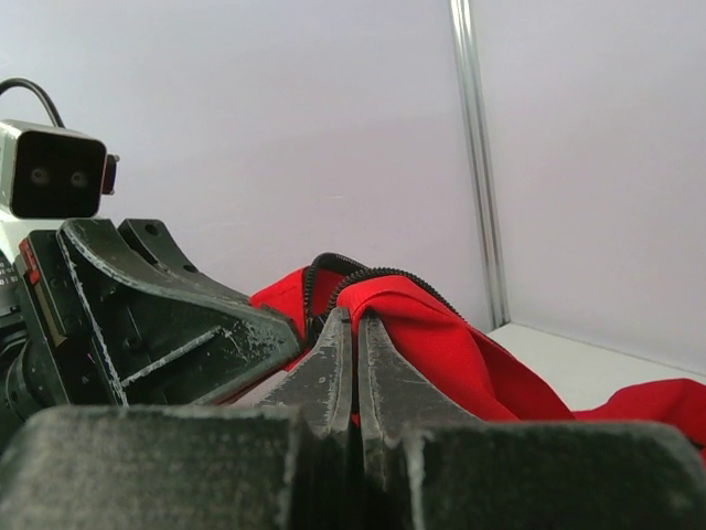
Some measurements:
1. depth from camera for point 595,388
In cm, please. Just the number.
70.3
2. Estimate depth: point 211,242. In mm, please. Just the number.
732
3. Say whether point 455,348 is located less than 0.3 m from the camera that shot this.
Yes.
